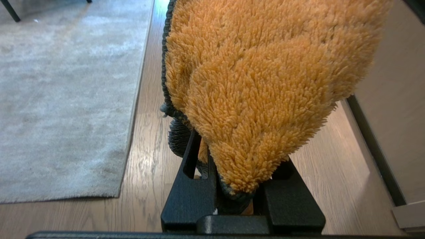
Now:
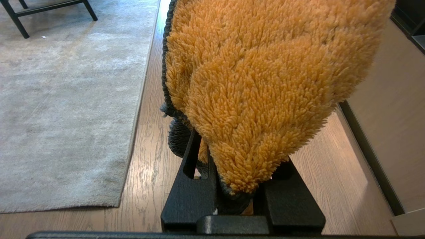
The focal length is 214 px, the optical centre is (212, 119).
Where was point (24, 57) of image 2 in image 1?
[16, 43]
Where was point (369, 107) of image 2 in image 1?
[375, 96]
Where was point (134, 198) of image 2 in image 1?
[134, 188]
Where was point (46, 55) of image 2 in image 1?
[40, 40]
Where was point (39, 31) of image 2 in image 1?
[31, 14]
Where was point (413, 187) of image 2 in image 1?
[416, 178]
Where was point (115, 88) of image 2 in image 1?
[112, 75]
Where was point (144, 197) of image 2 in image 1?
[144, 187]
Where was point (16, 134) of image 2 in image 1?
[12, 124]
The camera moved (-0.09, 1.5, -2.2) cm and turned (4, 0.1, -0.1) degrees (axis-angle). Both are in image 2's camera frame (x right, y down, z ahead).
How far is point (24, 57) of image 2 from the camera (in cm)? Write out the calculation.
Same point in image 1: (16, 43)
Lens distortion: small
With the camera's turn undone = (16, 43) rotated by (-4, -0.1, 0.1) degrees = (20, 59)
Parallax in x = 20 − 24 = -4 px, too small to triangulate
Estimated depth ≈ 114.4 cm
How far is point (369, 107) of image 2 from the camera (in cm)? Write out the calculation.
Same point in image 1: (375, 96)
Lens distortion: small
With the camera's turn undone = (375, 96) rotated by (-4, -0.1, 0.1) degrees = (374, 111)
Parallax in x = 374 − 369 = 5 px, too small to triangulate
Estimated depth ≈ 71.8 cm
